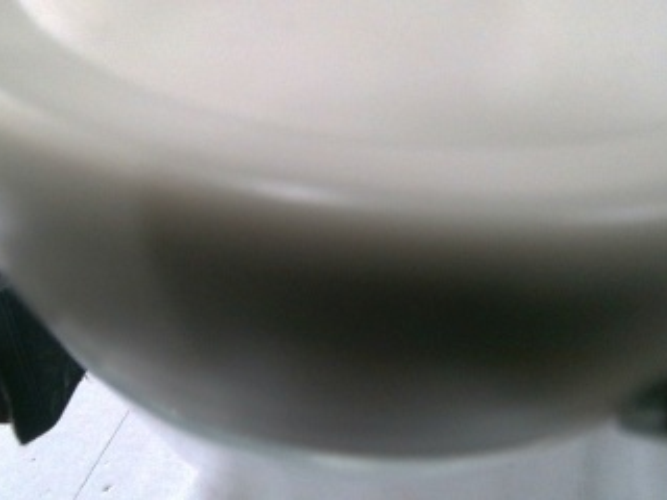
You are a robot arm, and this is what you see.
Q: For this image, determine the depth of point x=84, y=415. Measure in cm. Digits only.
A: 16.4
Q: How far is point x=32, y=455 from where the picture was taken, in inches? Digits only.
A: 6.1
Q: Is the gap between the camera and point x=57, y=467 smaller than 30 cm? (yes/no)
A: yes
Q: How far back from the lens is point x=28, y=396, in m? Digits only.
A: 0.070
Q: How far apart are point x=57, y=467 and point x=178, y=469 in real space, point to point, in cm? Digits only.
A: 4.4
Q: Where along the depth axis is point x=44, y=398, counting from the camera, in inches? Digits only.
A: 2.8
